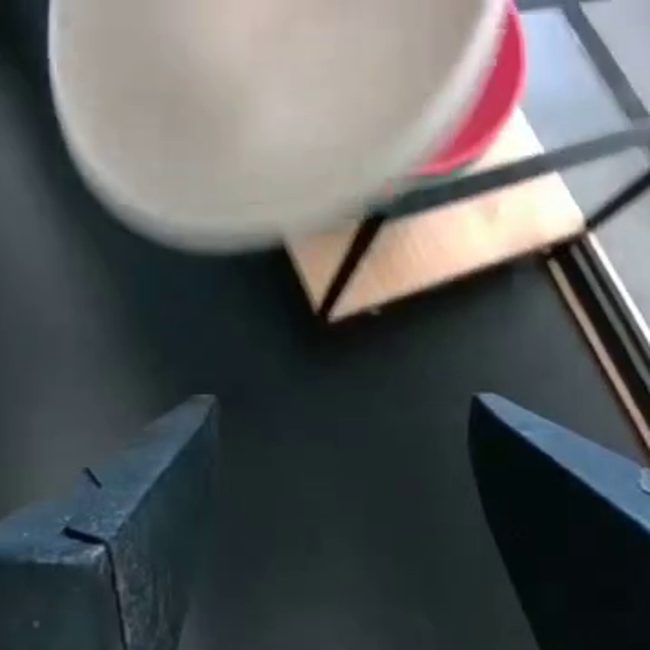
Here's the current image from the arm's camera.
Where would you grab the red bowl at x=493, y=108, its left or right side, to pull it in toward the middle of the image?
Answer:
left
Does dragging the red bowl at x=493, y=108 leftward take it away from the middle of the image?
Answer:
no
